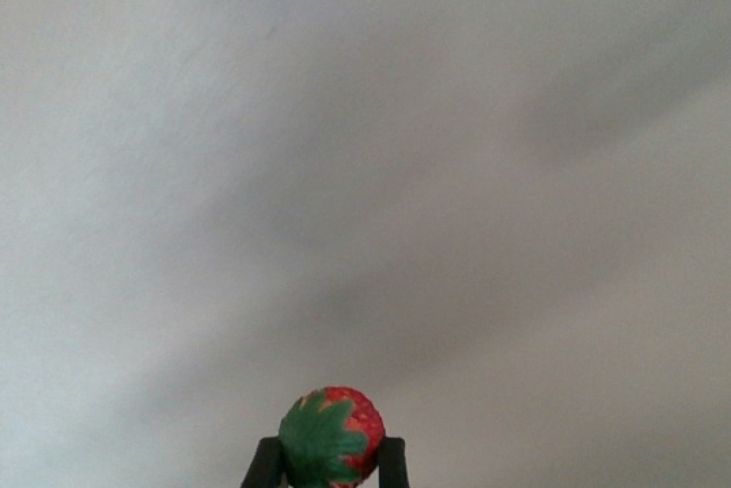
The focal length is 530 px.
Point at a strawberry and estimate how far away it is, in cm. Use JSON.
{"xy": [329, 442], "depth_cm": 14.5}
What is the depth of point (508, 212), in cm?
27.7
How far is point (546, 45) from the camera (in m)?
0.224
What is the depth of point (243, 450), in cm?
45.2
